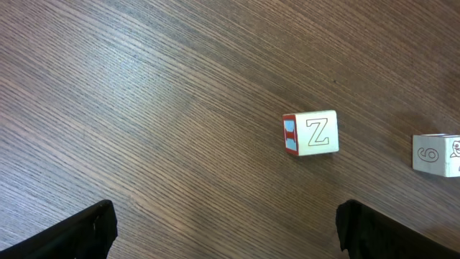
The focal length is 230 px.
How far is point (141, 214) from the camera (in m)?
0.185
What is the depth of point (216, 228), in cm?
19.1
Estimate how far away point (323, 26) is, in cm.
19.3
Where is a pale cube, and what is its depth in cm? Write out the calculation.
Pixel: (310, 126)
Edges: (285, 135), (337, 131)
Size in pixels = sqrt((337 - 285)^2 + (135 - 131)^2) = 52 px
Actual size: about 3.7 cm
Distance = focal length * actual size / size in pixels = 230 * 3.7 / 52 = 16.4 cm
